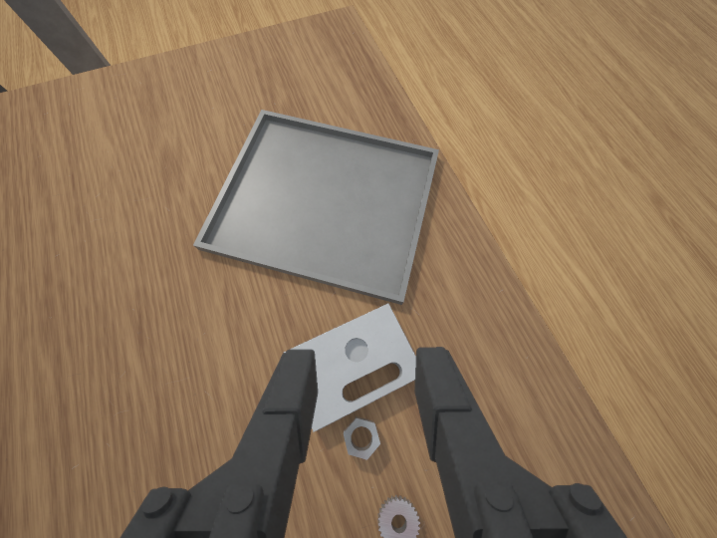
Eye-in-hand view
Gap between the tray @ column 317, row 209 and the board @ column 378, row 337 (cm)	0.7
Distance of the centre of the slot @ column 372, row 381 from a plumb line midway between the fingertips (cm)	1.4
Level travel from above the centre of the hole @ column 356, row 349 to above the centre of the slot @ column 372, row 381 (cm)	3.5
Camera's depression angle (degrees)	70
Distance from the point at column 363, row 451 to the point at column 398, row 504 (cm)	5.5
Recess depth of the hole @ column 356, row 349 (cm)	0.8
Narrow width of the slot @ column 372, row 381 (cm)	1.8
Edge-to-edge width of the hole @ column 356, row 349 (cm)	2.5
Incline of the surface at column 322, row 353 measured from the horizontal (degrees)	0
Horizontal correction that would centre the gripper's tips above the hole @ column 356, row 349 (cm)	2.8
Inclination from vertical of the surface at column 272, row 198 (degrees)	90
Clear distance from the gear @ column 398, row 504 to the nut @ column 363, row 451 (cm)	4.0
